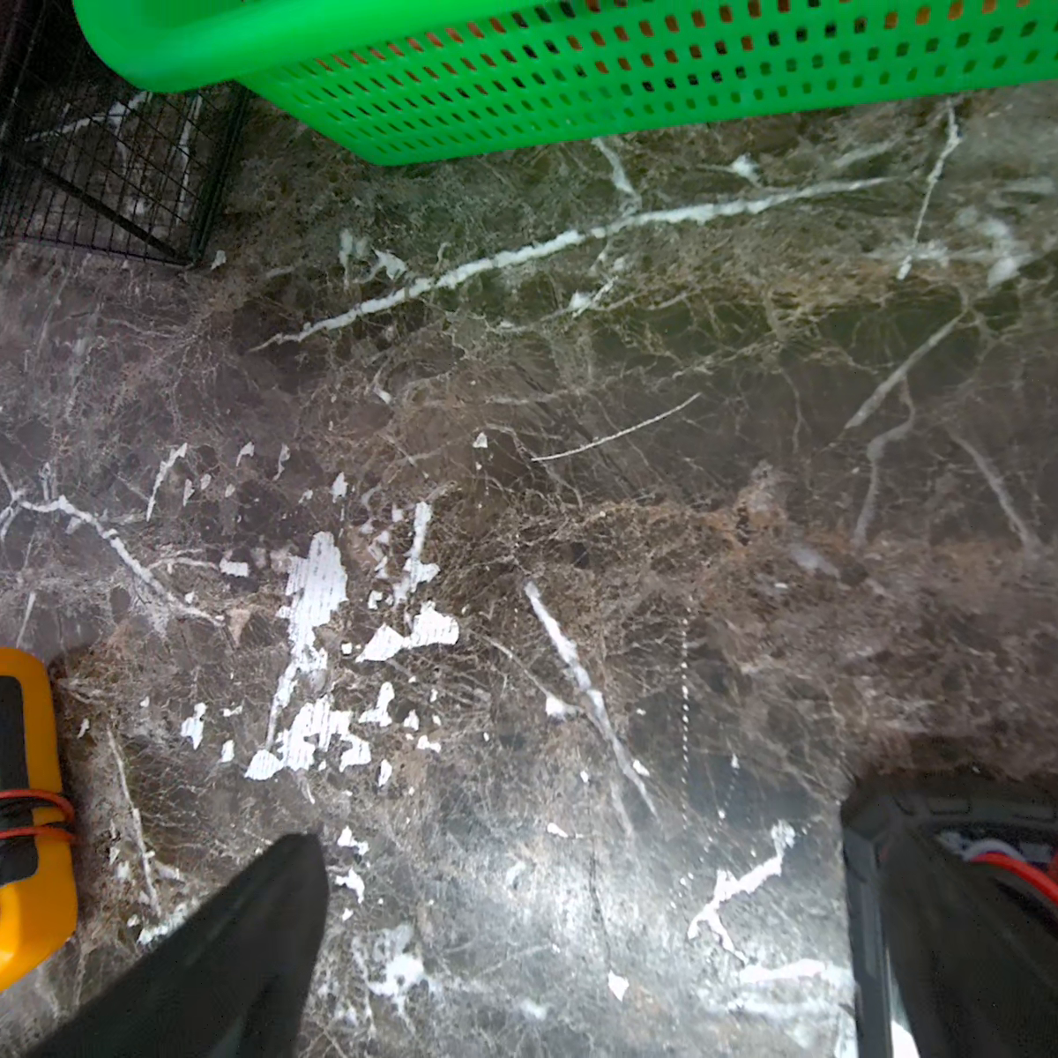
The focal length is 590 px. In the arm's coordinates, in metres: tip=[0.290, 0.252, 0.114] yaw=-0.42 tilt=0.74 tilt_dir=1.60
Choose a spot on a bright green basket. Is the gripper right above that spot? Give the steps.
Bright green basket: at (421, 78)
Where the gripper would land: (720, 762)
Gap right in the image: about -0.080 m
Gap up in the image: about 0.204 m
Image right, in the arm's axes = (cos(yaw), sin(yaw)) = (cos(-0.42), sin(-0.42)) = (0.913, -0.408)
Image up, in the arm's axes = (-sin(yaw), cos(yaw)) = (0.408, 0.913)
Move = gap right * image right + gap up * image up = -0.080 * (0.913, -0.408) + 0.204 * (0.408, 0.913) = (0.010, 0.219) m
New position = tip + move = (0.290, 0.252) + (0.010, 0.219) = (0.300, 0.471) m
Distance to move = sqrt(0.010^2 + 0.219^2) = 0.219 m
Lined up (within 0.02 m)? 0.219 >= 0.02, so no
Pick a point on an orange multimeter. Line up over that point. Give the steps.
Orange multimeter: at (3, 879)
Where the gripper would land: (720, 762)
Gap right in the image: about -0.300 m
Gap up in the image: about -0.061 m
Image right, in the arm's axes = (cos(yaw), sin(yaw)) = (cos(-0.42), sin(-0.42)) = (0.913, -0.408)
Image up, in the arm's axes = (-sin(yaw), cos(yaw)) = (0.408, 0.913)
Move = gap right * image right + gap up * image up = -0.300 * (0.913, -0.408) + (-0.061) * (0.408, 0.913) = (-0.299, 0.067) m
New position = tip + move = (0.290, 0.252) + (-0.299, 0.067) = (-0.009, 0.319) m
Distance to move = sqrt((-0.299)^2 + 0.067^2) = 0.306 m
Lined up before the move (within 0.02 m)? 0.306 >= 0.02, so no
